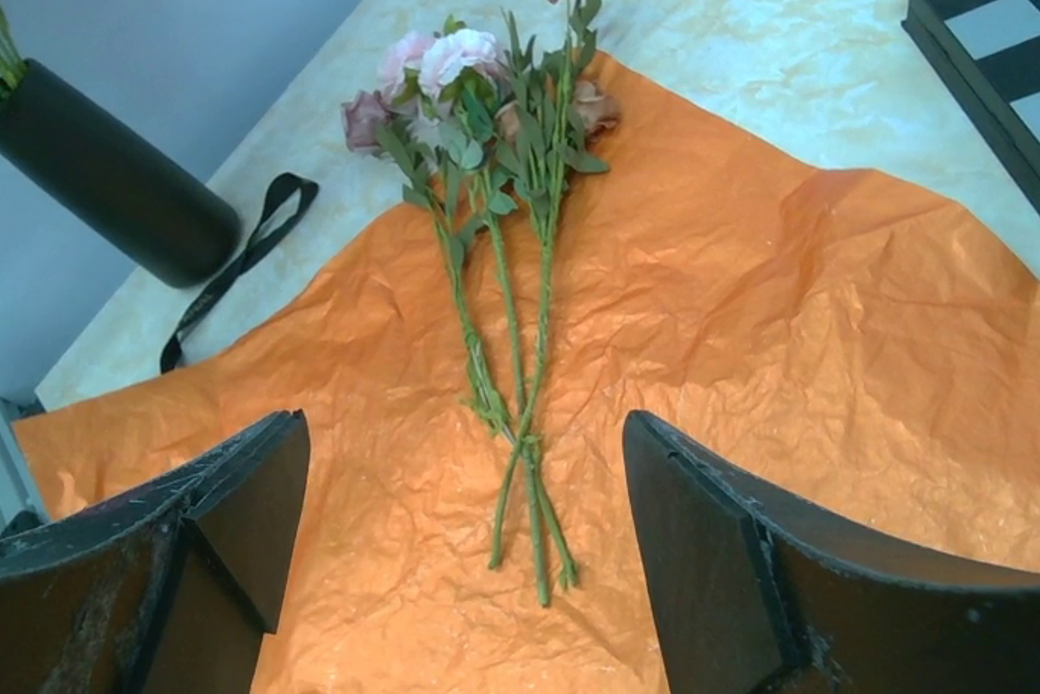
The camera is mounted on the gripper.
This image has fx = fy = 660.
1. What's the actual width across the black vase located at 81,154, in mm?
84mm
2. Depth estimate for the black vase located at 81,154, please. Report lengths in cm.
52cm
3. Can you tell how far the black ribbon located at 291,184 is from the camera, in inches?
24in
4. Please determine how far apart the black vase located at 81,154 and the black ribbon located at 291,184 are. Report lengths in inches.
7in
